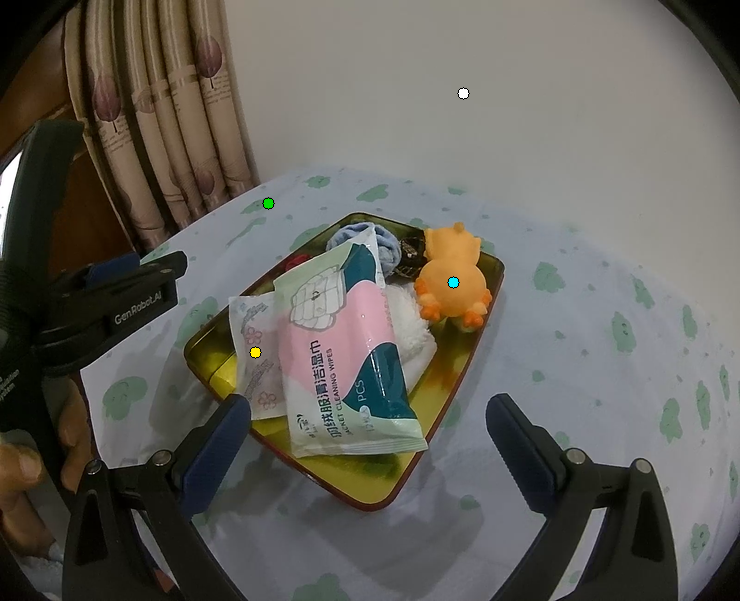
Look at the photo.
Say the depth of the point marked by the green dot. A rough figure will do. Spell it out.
forty-five centimetres
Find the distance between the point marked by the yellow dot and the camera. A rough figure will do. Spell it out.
twenty centimetres
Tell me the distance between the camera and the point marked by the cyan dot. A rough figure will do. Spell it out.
nineteen centimetres
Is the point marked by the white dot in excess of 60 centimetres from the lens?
no
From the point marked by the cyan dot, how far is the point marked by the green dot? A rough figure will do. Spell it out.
thirty-nine centimetres
